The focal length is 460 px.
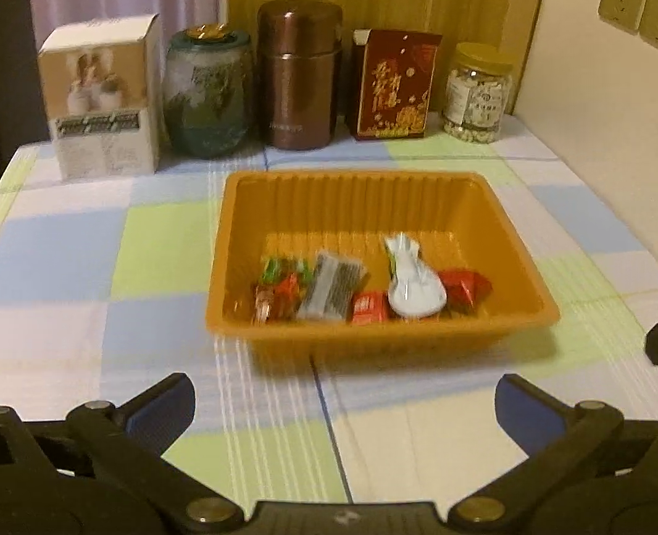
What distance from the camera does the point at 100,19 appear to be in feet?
3.903

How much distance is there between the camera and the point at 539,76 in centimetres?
68.9

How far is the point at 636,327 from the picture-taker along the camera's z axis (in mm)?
414

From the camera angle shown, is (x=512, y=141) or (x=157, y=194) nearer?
(x=157, y=194)

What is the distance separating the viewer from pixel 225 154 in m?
0.588

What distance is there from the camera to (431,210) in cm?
48.9

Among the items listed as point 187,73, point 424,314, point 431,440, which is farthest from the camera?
point 187,73

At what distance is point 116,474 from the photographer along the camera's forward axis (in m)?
0.068

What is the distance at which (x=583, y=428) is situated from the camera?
8.0 centimetres

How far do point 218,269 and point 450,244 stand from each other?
0.858 feet

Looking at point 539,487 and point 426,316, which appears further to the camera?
point 426,316

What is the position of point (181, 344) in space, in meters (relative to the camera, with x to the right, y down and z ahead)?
(-0.126, 0.065, 0.374)

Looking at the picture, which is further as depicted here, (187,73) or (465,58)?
(465,58)

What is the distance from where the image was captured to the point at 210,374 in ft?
1.168

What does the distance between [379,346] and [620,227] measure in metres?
0.424

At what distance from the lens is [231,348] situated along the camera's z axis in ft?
1.239

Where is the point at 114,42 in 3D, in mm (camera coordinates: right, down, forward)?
(-241, -249, 431)

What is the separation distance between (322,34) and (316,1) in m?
0.068

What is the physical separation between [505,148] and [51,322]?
661 millimetres

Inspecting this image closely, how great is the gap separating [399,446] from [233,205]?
9.99 inches

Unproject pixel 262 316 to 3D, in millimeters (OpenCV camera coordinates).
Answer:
(-56, 41, 379)

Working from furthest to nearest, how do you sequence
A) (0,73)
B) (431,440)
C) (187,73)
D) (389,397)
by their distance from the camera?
(0,73), (187,73), (389,397), (431,440)

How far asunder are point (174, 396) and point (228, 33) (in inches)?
20.61
